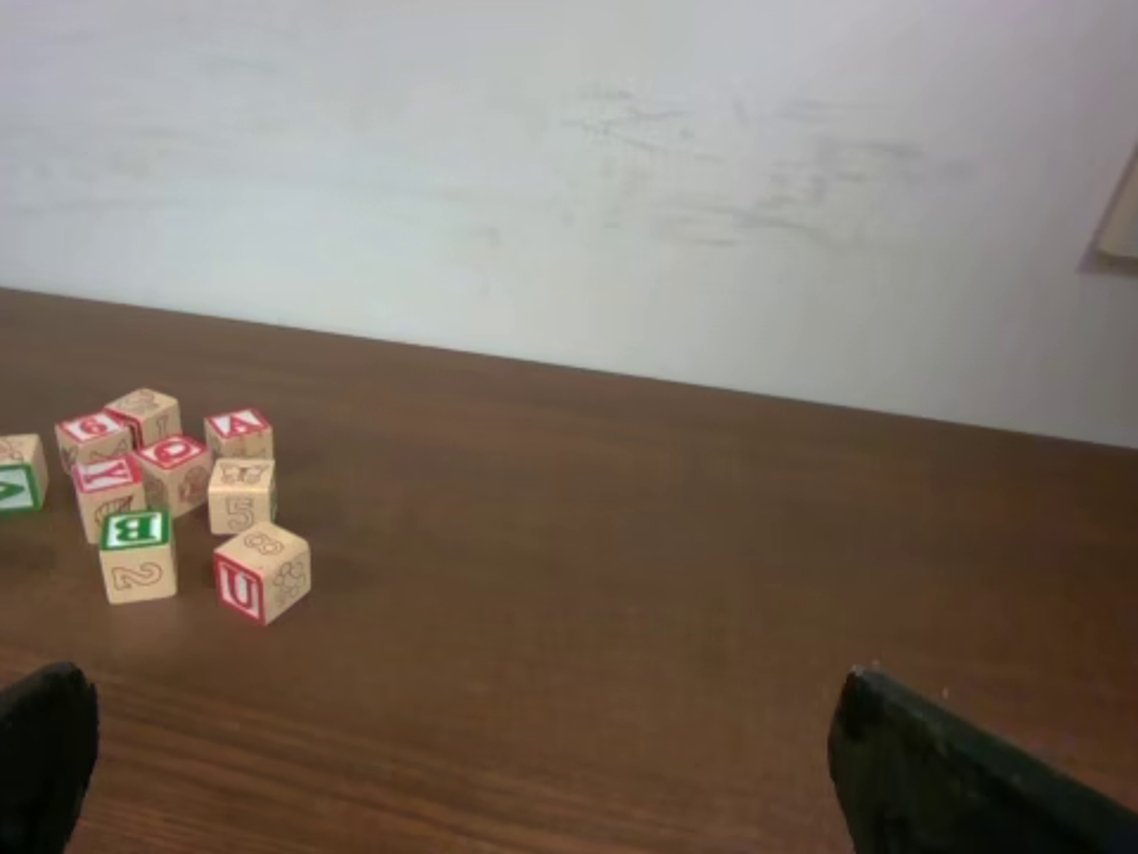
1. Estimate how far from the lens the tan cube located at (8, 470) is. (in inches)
15.6 in
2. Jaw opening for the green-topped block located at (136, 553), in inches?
1.3 in
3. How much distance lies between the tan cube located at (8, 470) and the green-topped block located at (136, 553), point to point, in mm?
106 mm
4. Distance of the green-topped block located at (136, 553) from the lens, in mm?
348 mm
